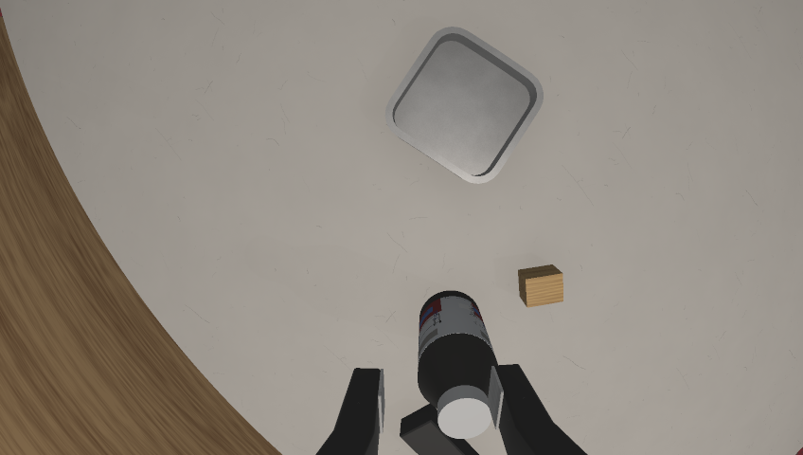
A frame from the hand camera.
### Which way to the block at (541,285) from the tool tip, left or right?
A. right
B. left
A

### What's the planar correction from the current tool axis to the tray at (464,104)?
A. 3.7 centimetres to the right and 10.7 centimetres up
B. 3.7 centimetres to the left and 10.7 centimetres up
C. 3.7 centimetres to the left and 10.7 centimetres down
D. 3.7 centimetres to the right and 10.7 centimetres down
A

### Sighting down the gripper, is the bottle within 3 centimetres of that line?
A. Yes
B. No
B

